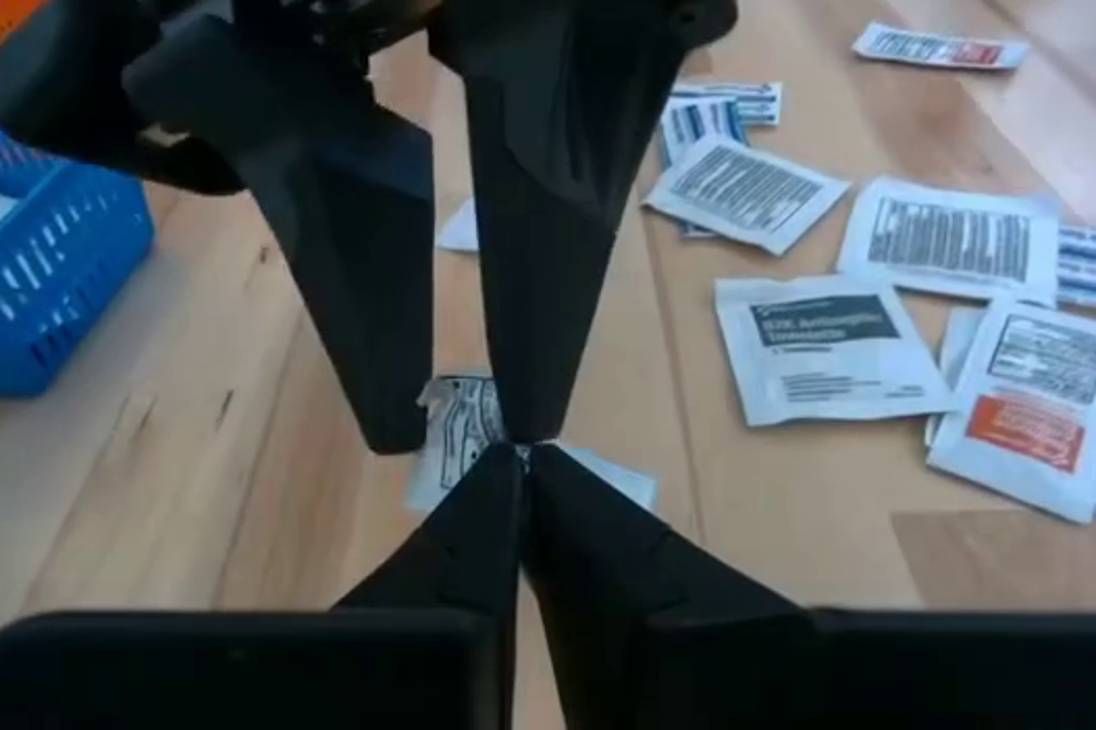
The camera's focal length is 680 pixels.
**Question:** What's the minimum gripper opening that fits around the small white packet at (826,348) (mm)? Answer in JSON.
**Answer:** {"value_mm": 53}

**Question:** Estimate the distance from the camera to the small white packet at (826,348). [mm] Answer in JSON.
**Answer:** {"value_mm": 194}

